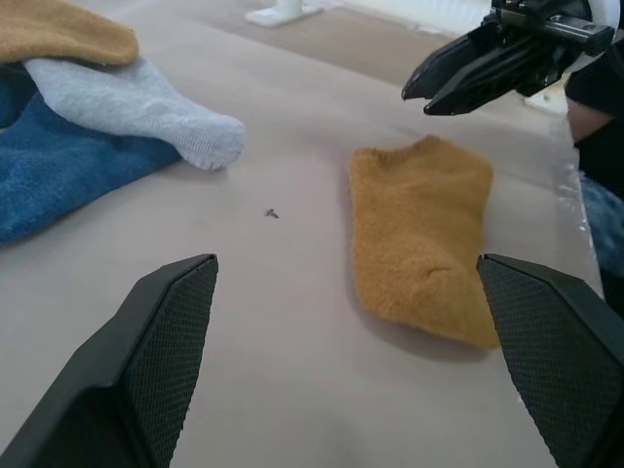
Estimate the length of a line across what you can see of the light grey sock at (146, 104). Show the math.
Real size ≈ 13.7 cm
Opposite edges: (24, 61), (243, 138)
Size in pixels = √((243 − 24)² + (138 − 61)²) = 232 px
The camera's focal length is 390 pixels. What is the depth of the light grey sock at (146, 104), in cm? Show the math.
Depth = focal length × real size ÷ size in pixels = 390 × 13.7 ÷ 232 = 23.0 cm
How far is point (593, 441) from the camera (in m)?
0.062
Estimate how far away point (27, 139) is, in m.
0.204
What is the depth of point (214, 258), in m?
0.098
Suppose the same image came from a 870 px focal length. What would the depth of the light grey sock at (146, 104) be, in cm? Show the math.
Depth = focal length × real size ÷ size in pixels = 870 × 13.7 ÷ 232 = 51.4 cm
